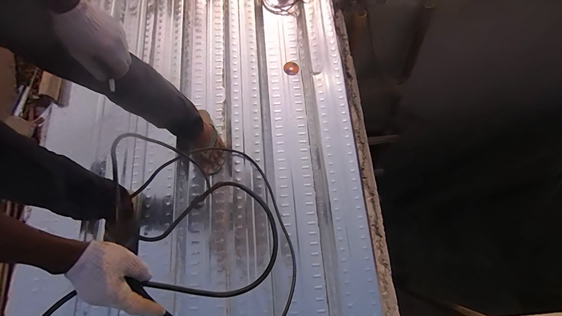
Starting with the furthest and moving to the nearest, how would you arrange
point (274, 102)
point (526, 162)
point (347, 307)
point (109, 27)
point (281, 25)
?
point (526, 162) > point (281, 25) > point (274, 102) > point (347, 307) > point (109, 27)

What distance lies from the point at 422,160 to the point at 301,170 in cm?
153.3

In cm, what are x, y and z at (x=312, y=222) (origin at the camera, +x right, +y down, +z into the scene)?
(10.8, 22.3, 97.7)

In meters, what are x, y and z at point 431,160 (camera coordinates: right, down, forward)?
(1.153, 0.019, 2.161)

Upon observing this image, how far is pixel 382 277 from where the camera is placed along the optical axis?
3.121 feet

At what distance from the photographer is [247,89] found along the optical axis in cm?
110.6

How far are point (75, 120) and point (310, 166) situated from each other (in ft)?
3.347

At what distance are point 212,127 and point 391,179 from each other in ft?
5.897

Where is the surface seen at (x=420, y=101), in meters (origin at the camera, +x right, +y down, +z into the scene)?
(0.961, -0.391, 1.937)

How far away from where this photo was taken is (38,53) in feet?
1.861

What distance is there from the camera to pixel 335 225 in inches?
36.94

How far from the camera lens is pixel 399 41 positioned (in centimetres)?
148.8

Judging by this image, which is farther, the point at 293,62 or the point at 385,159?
the point at 385,159

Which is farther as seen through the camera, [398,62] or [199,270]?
[398,62]

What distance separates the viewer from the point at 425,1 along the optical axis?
131.1 cm

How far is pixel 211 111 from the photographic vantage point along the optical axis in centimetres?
114.5

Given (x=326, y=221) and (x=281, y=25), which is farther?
(x=281, y=25)

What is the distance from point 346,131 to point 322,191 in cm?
24.5

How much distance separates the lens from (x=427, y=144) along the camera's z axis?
2.105 m

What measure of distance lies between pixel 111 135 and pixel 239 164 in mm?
562

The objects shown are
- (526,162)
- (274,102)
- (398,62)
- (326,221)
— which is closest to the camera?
(326,221)

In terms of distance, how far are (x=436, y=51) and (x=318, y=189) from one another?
1200 mm

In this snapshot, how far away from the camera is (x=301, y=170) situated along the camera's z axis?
3.416ft
